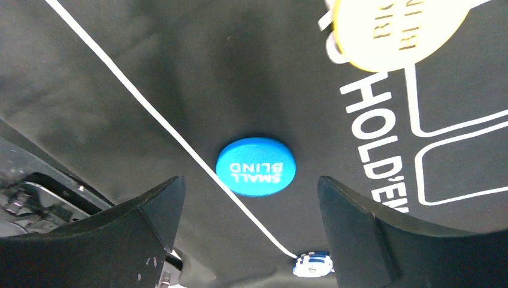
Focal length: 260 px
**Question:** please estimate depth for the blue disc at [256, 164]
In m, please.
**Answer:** Around 0.160 m.

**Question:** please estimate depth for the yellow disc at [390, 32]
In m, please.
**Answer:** Around 0.106 m.

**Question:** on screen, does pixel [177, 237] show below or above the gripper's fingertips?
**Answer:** Below.

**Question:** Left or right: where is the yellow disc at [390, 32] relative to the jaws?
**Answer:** Right.

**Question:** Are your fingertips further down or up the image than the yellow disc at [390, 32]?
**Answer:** Down.

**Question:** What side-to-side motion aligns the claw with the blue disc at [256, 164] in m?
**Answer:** Right 0.003 m.

